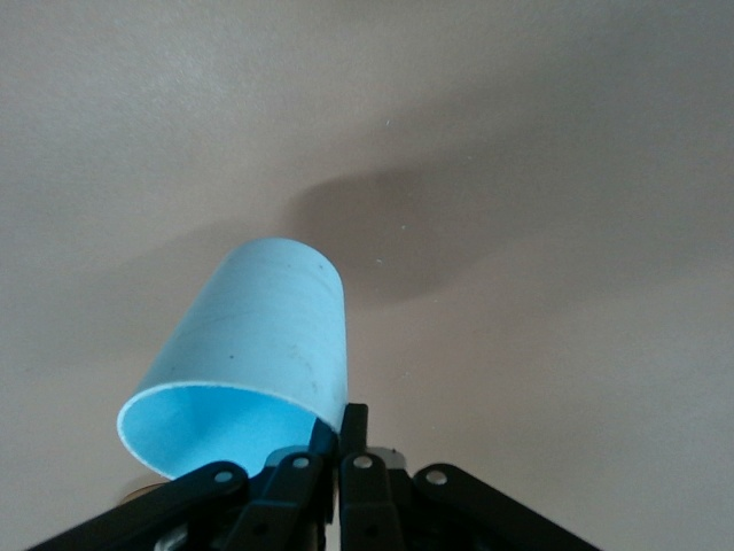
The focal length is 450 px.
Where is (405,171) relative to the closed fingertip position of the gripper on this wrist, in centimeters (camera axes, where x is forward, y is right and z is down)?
(7.2, 2.9, -12.0)

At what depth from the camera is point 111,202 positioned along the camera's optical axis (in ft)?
0.78

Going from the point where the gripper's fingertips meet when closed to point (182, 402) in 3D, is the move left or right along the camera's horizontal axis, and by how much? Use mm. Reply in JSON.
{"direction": "left", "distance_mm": 59}

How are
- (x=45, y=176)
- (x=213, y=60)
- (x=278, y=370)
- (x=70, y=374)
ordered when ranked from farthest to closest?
(x=70, y=374), (x=45, y=176), (x=213, y=60), (x=278, y=370)

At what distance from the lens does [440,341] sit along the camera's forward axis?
0.974ft

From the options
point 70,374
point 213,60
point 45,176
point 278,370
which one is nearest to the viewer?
point 278,370

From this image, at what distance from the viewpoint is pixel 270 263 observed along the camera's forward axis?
0.561 ft

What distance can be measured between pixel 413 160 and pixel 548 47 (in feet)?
0.27

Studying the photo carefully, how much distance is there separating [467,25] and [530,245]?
0.407 feet

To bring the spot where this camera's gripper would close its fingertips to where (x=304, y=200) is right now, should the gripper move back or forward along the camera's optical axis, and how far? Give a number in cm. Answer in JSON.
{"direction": "forward", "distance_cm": 7.7}

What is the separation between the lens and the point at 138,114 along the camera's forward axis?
215 millimetres

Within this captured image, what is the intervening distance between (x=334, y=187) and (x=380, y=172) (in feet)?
0.09

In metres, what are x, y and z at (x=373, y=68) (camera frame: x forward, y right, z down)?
(0.210, 0.001, -0.100)

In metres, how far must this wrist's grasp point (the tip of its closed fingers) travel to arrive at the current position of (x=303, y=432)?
0.02

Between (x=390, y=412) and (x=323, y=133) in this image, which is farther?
(x=390, y=412)

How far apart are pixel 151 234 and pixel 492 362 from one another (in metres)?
0.23

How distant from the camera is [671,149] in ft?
0.78

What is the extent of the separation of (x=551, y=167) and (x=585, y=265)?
0.07 metres

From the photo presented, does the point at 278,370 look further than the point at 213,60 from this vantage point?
No

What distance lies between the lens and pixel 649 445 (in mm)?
366

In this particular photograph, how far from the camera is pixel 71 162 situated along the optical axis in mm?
225

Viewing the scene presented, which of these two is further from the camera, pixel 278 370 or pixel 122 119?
pixel 122 119

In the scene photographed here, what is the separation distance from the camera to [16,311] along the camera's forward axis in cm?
26.8

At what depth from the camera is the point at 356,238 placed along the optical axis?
25.5 centimetres

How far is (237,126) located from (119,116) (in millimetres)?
57

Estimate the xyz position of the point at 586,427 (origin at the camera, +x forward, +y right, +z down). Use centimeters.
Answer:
(35.0, 17.1, 11.7)

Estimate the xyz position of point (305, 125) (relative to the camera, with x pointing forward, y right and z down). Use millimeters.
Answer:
(221, -32, -77)
